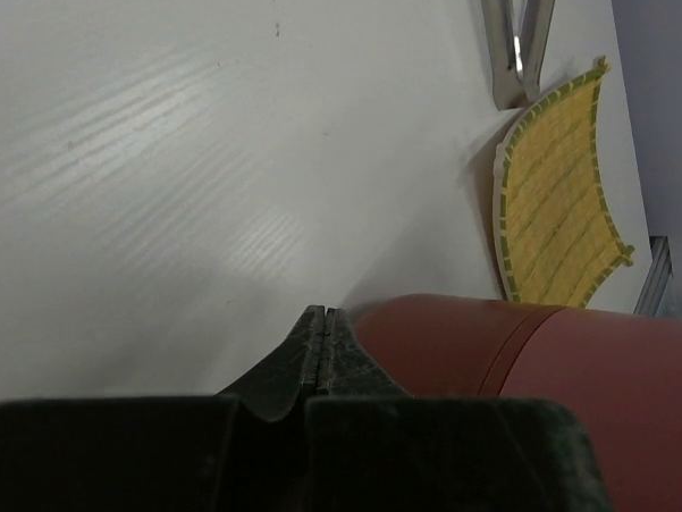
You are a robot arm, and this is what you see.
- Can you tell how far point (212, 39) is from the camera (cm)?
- 17.6 cm.
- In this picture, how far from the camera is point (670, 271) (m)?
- I'd estimate 0.709 m.
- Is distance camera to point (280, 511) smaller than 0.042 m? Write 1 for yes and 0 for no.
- 0
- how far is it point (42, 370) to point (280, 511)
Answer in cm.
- The distance is about 11.8 cm.
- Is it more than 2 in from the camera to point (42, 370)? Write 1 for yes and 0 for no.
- 1
